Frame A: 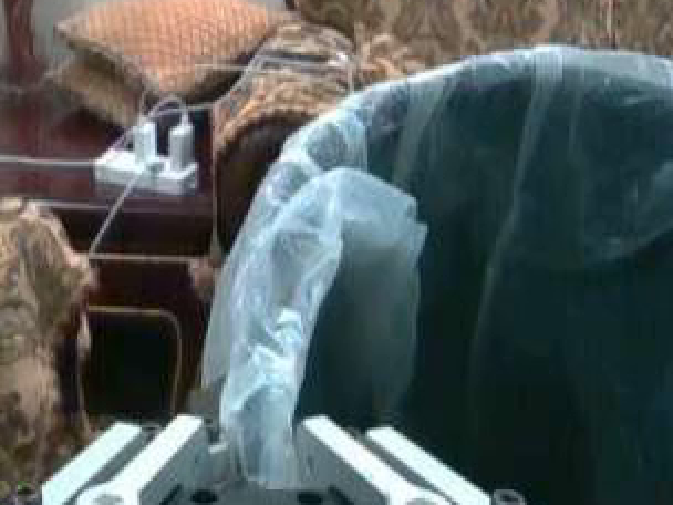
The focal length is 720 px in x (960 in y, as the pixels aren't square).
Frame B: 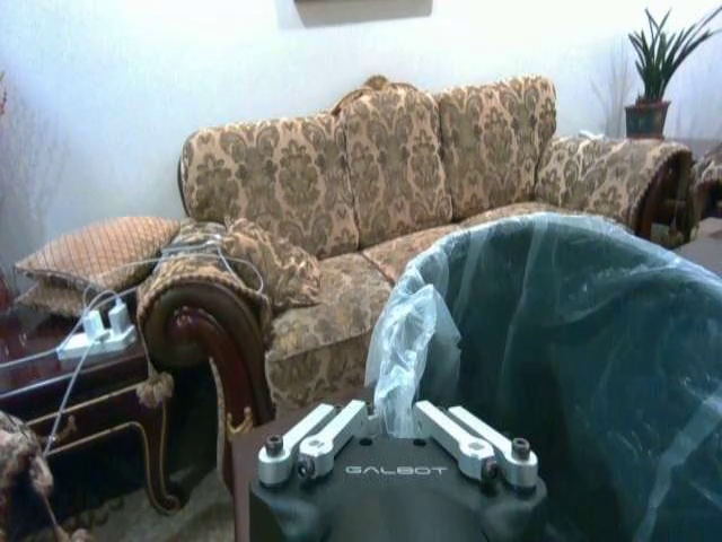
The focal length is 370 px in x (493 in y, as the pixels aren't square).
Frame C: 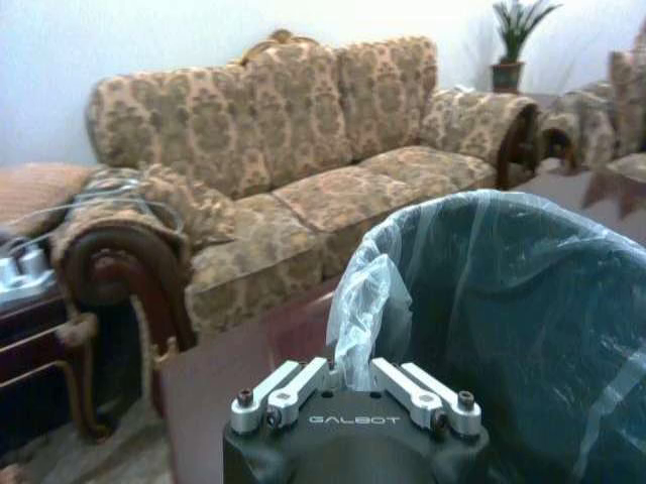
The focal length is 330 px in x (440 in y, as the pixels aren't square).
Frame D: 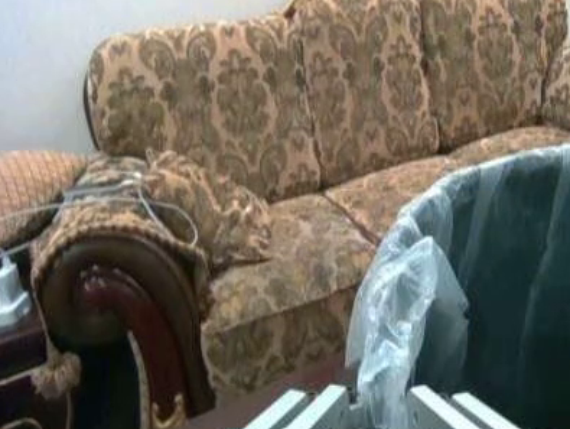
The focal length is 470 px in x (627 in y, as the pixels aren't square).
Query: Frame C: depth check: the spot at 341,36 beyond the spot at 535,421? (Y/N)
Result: Y
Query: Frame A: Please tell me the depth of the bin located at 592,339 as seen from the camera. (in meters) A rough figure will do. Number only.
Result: 0.3
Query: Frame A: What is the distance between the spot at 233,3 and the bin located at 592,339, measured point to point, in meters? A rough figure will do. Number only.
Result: 1.6
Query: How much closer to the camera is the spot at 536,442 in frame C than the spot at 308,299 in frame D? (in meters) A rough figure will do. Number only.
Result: 1.0
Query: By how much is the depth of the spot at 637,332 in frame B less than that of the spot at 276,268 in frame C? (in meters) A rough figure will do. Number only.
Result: 1.0
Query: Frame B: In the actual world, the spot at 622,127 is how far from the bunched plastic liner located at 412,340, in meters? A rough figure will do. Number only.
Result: 3.5
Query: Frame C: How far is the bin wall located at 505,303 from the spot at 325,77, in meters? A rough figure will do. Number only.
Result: 1.9
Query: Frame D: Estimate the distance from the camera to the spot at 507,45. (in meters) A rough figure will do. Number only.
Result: 2.0
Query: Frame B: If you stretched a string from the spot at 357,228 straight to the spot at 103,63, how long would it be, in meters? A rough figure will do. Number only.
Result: 1.3
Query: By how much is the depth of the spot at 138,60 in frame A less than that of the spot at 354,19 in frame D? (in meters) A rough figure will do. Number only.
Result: 0.3
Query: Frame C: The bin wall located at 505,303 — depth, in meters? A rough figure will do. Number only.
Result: 0.3
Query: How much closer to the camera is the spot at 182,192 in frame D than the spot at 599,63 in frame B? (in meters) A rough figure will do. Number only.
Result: 1.3
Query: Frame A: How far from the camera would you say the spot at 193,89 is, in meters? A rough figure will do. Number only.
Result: 1.6
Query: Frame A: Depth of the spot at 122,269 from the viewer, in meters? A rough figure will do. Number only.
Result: 1.5
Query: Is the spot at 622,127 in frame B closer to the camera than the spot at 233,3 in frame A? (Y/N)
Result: N
